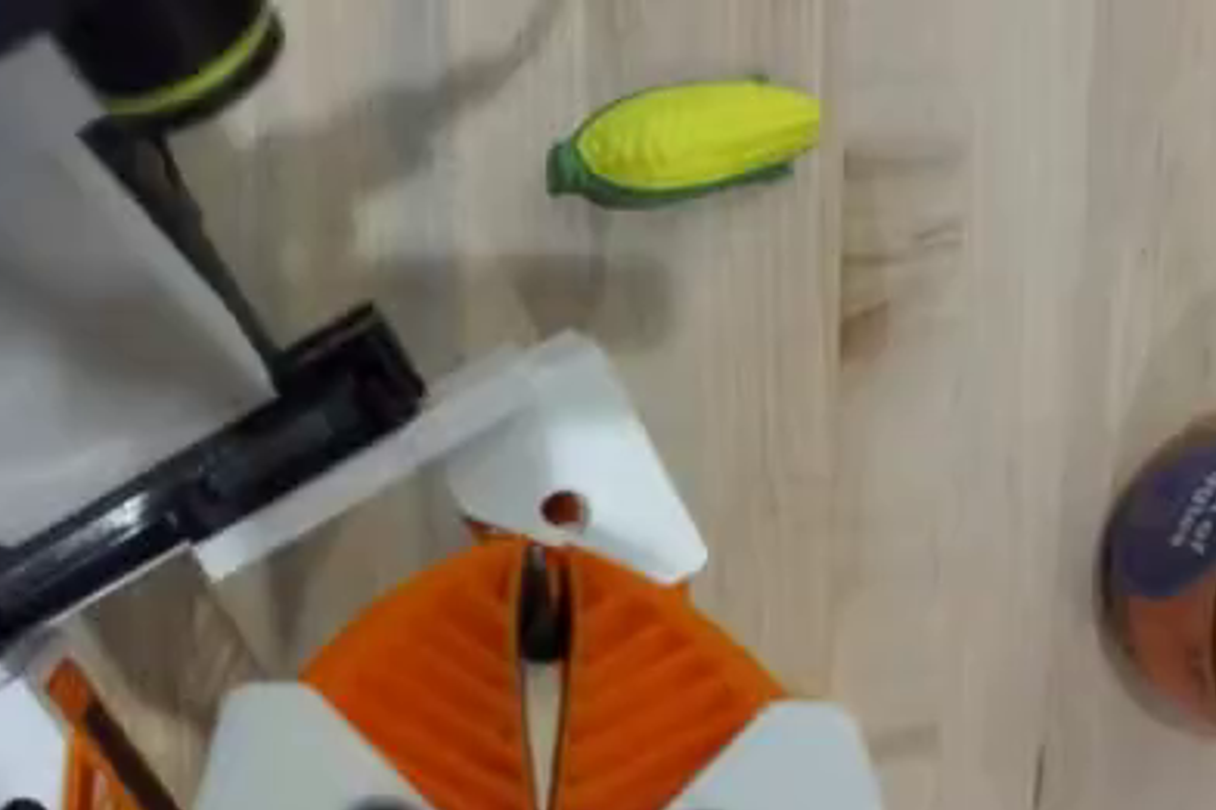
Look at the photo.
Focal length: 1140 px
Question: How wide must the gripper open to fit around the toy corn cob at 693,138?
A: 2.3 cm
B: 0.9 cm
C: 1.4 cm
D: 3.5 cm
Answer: D

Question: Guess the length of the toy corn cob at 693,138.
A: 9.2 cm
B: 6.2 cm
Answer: A

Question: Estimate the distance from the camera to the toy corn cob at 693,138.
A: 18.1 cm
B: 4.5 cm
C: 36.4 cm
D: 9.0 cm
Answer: C

